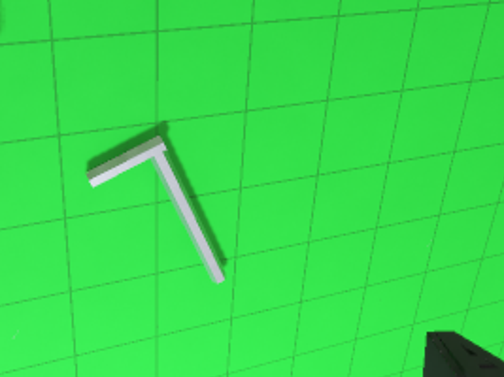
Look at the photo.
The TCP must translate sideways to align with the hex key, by 0.2 inches to the left.
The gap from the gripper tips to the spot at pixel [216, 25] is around 3.8 inches.
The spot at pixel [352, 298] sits 5.7 inches from the gripper's fingertips.
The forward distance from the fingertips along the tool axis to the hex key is 2.7 inches.
